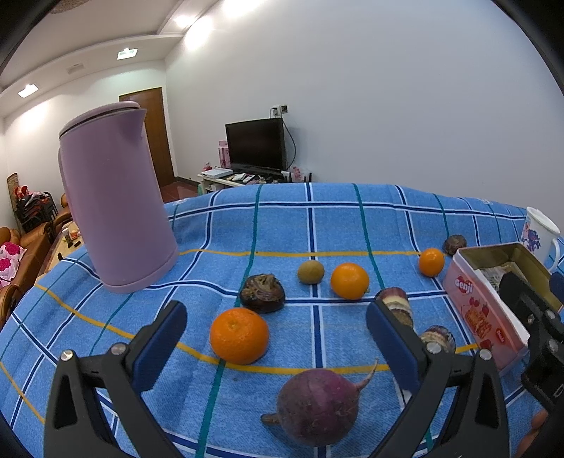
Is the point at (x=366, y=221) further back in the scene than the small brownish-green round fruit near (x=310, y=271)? Yes
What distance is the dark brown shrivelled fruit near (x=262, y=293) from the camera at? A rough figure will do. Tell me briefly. In this image, the depth of the dark brown shrivelled fruit near (x=262, y=293) is roughly 20cm.
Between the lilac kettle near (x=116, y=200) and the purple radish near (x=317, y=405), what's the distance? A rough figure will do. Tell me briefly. The lilac kettle near (x=116, y=200) and the purple radish near (x=317, y=405) are 26cm apart.
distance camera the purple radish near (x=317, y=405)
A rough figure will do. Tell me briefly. The z-distance from the camera to the purple radish near (x=317, y=405) is 9cm.
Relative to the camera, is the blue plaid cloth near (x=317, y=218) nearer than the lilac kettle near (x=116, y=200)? No
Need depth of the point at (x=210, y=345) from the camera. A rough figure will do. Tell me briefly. Relative to the camera, the point at (x=210, y=345) sits at a depth of 17cm.
